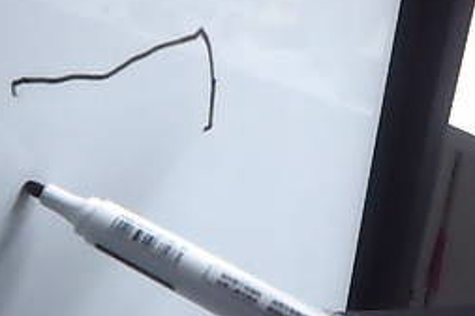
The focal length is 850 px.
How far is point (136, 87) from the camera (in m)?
0.28
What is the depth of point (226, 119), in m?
0.32
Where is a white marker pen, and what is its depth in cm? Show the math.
Location: (136, 241)
Opposite edges: (183, 296), (205, 253)
Size in pixels = sqrt((205 - 183)**2 + (296 - 253)**2) = 48 px
Real size ~ 1.4 cm
Depth = focal length * real size / size in pixels = 850 * 1.4 / 48 = 24.8 cm
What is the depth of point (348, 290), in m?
0.45
